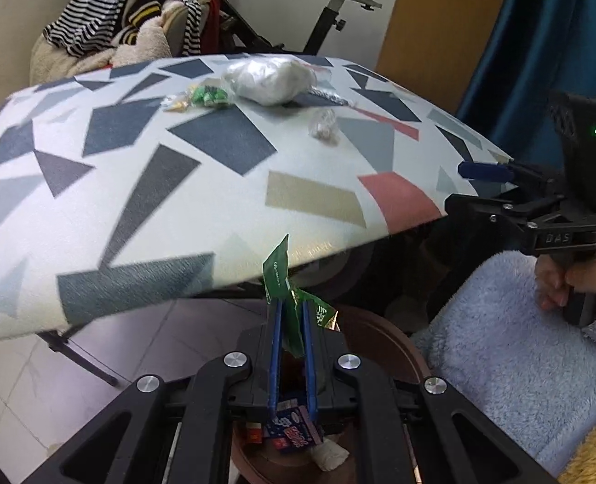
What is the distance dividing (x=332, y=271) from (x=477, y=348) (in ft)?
1.130

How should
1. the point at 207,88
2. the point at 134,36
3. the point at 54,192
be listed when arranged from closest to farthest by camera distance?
1. the point at 54,192
2. the point at 207,88
3. the point at 134,36

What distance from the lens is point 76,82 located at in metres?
0.368

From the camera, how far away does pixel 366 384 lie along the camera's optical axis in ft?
0.219

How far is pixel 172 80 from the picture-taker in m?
0.393

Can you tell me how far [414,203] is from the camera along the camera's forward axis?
0.891 ft

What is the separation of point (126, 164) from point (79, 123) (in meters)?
0.155

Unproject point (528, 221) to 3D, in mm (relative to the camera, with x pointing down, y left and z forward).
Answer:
(-11, -141, 130)

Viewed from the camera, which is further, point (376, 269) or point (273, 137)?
point (376, 269)

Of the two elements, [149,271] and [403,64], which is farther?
[403,64]

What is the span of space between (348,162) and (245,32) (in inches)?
43.33

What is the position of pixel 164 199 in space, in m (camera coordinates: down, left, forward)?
(-0.034, 0.108, 0.209)

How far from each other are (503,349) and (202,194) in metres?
0.332

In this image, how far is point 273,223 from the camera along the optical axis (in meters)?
0.215

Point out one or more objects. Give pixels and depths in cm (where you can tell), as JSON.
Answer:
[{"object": "folding table leg", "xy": [76, 355], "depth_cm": 35.0}, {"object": "blue curtain", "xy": [577, 29]}, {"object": "brown round bin", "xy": [389, 346], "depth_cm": 35.4}, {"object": "green foil wrapper", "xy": [288, 295], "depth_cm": 12.1}]

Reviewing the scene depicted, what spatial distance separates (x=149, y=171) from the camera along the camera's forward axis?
22.8 cm

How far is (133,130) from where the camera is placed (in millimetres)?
270

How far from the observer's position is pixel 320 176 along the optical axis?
26.6 centimetres
